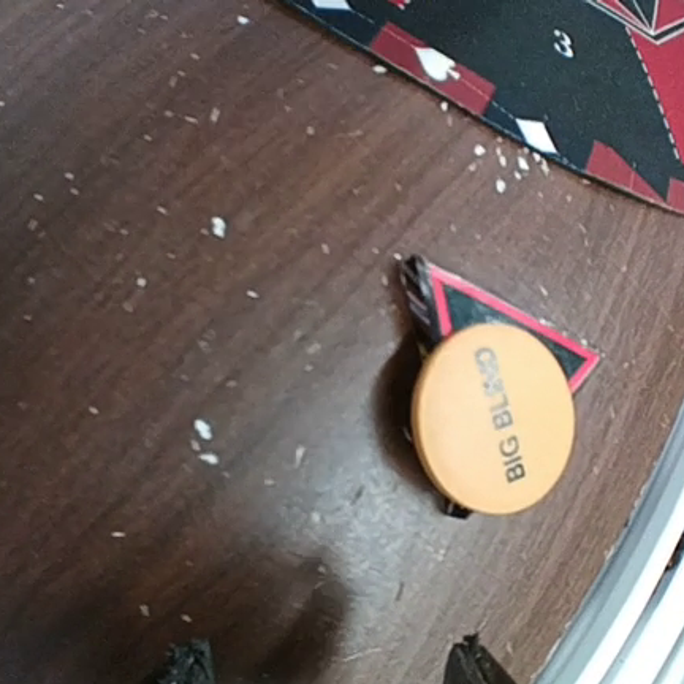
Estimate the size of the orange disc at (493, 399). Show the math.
True span ≈ 4.7 cm
Edges: (493, 325), (493, 513)
Span in the image = 513 - 325 = 188 px
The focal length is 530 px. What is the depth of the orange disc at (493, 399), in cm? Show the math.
Distance from the camera = focal length × true span / span in the image = 530 × 4.7 / 188 = 13.2 cm
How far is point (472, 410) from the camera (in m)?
0.13
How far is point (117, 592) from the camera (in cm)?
11.3
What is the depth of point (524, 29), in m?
0.16
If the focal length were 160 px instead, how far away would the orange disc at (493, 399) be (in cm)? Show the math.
Distance from the camera = focal length × true span / span in the image = 160 × 4.7 / 188 = 4.0 cm
